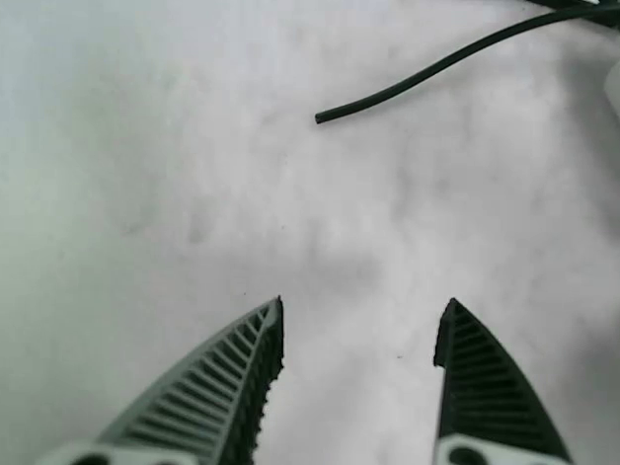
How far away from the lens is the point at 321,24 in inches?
6.61

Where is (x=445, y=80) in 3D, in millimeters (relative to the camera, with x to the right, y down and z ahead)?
(48, -54, 158)

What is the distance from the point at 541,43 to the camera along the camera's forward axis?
153 mm

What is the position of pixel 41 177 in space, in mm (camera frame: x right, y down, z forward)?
(-110, -23, 184)

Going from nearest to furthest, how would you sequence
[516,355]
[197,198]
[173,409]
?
[173,409]
[516,355]
[197,198]

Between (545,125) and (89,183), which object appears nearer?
(545,125)

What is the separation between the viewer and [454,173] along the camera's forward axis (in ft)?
0.511

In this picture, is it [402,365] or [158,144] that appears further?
[158,144]

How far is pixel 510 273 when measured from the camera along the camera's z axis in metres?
0.150

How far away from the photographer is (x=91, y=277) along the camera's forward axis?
0.178 meters

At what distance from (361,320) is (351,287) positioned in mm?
12

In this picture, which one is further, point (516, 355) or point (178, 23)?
point (178, 23)

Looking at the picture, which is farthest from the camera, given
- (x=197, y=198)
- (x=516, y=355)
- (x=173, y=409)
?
(x=197, y=198)

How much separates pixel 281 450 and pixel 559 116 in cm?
15.0

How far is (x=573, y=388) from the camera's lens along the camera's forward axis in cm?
14.5

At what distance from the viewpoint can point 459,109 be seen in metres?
0.157

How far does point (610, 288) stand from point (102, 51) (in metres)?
0.208

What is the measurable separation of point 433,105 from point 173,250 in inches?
4.36

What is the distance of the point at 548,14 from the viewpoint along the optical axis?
0.151 m

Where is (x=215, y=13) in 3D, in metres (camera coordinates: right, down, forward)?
(-0.037, -0.086, 0.176)

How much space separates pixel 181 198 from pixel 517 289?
0.126 meters

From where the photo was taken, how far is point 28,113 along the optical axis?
0.614 feet

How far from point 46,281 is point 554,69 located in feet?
0.674
